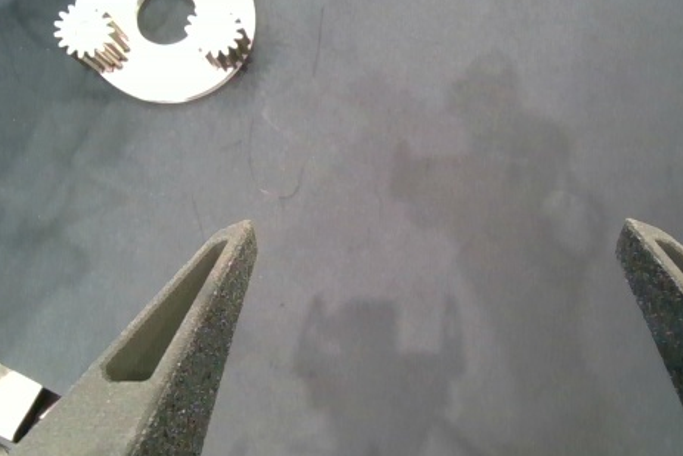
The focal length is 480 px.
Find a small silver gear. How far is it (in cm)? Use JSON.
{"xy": [217, 33], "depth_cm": 36.0}
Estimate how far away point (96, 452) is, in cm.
6.8
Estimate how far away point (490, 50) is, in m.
0.40
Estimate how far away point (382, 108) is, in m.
0.39
